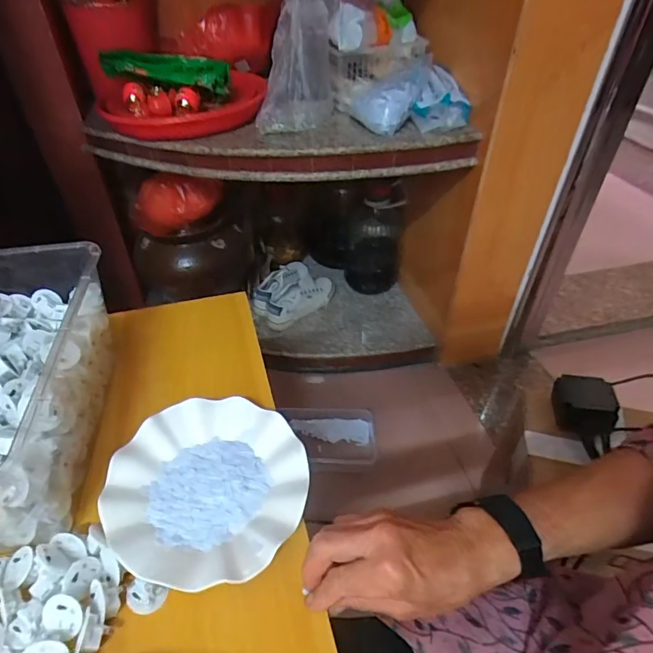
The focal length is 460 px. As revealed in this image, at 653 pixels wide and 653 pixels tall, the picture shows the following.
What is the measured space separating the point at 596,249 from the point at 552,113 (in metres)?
1.304

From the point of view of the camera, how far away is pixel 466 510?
36.9 centimetres

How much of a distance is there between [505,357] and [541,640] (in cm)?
96.9

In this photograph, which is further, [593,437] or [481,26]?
[481,26]

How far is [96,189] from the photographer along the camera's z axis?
1087 millimetres

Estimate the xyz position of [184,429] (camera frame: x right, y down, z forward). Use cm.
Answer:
(-14.9, 10.8, 46.3)

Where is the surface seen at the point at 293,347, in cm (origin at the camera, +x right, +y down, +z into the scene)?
(-9.2, 5.7, 121.2)

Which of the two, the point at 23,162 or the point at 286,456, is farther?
the point at 23,162

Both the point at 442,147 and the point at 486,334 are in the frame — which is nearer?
the point at 442,147

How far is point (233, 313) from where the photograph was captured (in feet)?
2.243

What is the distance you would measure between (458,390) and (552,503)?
2.753ft

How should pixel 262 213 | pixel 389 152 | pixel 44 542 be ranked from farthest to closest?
pixel 262 213 → pixel 389 152 → pixel 44 542

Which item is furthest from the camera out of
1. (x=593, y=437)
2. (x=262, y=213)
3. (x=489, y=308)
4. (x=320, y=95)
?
(x=262, y=213)

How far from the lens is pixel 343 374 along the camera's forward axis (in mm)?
1224

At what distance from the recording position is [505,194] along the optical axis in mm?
951

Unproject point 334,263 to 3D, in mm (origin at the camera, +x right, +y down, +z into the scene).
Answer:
(22, -195, 1453)

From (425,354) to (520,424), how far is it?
386 mm

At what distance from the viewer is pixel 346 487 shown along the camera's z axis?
958 millimetres

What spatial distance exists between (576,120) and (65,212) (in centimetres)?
113.9

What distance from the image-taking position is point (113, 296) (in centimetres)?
131.1

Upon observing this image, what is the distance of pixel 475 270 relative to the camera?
1.076 m

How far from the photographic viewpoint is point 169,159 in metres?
0.916

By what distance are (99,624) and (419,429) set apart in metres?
0.861
